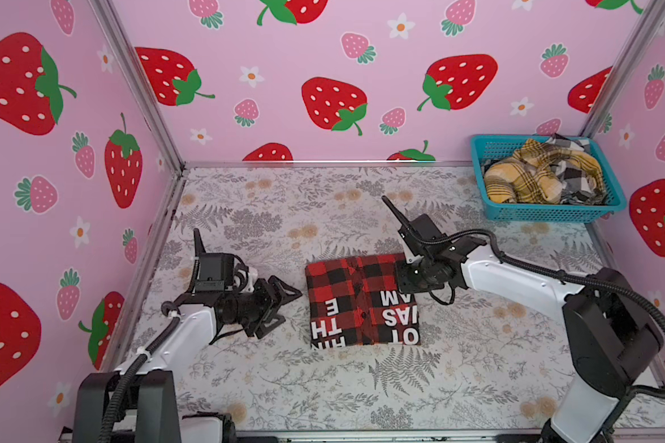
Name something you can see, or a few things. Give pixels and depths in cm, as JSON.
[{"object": "yellow plaid shirt", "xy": [536, 174], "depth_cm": 107.6}, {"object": "teal plastic basket", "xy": [486, 147], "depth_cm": 118.0}]
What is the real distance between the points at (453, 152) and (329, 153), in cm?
37.0
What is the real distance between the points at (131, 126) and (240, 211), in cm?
33.7
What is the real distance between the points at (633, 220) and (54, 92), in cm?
129.3
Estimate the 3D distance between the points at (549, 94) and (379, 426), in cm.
91.6
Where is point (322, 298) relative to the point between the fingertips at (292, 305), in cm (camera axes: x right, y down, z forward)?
6.1, -0.5, 4.8
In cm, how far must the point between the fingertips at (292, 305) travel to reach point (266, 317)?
9.7
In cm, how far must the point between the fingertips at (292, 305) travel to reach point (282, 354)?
10.7
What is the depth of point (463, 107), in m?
1.129
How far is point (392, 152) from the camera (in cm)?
124.0
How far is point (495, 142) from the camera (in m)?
1.180
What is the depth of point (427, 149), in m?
1.235
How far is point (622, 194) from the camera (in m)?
1.037
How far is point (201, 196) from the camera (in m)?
1.156
